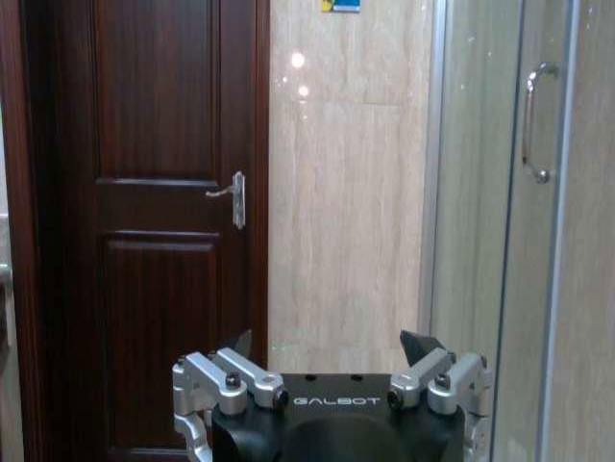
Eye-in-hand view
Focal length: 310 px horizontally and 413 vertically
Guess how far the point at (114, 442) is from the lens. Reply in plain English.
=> Approximately 1178 mm.
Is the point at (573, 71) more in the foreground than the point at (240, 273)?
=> Yes.
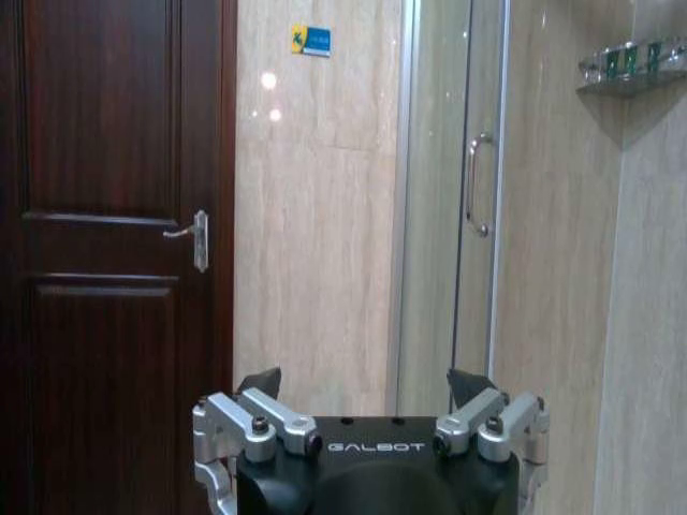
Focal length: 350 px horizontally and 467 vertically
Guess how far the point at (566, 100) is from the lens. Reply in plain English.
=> Approximately 1310 mm.
